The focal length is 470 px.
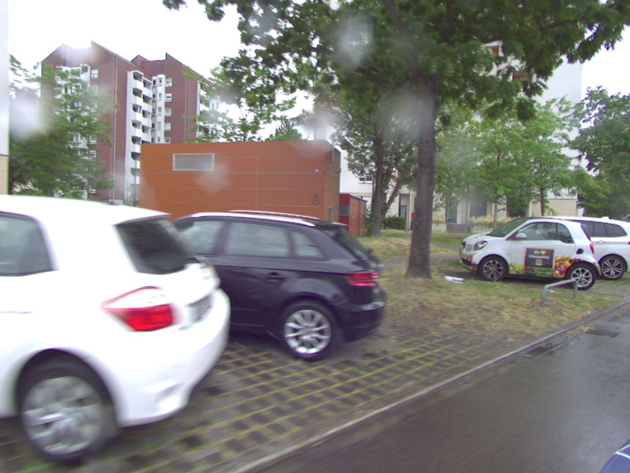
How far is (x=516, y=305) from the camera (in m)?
7.94

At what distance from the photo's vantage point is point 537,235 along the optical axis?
11540 millimetres

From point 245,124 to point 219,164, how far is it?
3617mm

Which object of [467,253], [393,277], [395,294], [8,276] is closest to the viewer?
[8,276]

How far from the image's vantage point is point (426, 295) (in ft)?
26.1

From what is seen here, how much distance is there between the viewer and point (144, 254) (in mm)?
3423

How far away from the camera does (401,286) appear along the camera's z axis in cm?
832

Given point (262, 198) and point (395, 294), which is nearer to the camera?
point (395, 294)

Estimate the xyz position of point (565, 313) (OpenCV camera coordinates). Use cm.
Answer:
(399, 118, 820)

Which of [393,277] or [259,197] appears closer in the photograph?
[393,277]

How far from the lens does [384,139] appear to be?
17.2 m

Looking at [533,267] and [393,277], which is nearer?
[393,277]

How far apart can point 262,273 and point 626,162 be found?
89.4 ft

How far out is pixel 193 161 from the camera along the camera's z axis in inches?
687

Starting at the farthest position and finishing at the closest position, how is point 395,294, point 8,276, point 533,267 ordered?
point 533,267 → point 395,294 → point 8,276

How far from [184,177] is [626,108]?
2525 centimetres

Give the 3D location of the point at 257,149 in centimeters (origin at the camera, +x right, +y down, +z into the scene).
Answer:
(-212, -304, 1679)

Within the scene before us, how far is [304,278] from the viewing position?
15.9ft

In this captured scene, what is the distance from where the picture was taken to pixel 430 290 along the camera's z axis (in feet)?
26.8

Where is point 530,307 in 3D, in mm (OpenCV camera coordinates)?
(3386, 1075, 8012)

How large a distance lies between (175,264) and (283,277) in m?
1.77

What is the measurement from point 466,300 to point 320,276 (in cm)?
373

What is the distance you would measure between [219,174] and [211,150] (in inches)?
37.6
